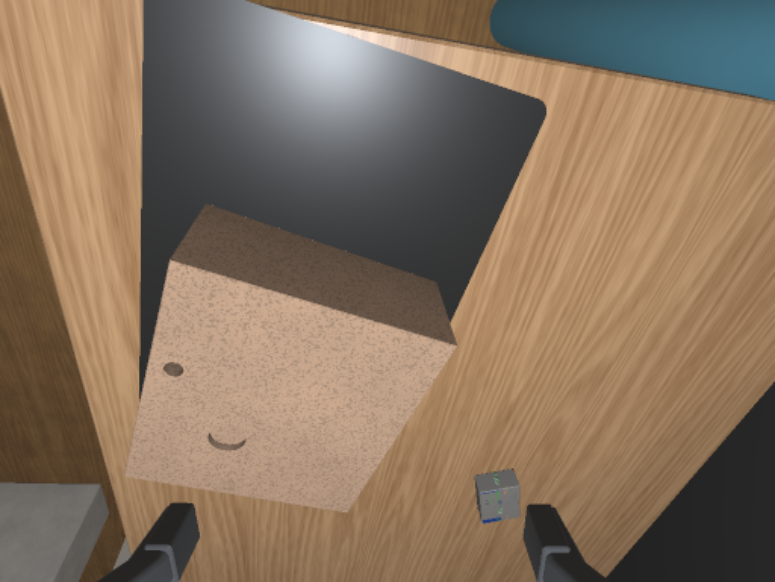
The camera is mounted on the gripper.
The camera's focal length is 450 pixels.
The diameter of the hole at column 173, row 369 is 1 cm.
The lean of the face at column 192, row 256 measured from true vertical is 0°.
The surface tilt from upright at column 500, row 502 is 90°.
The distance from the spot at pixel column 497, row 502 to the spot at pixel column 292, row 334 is 31 cm.
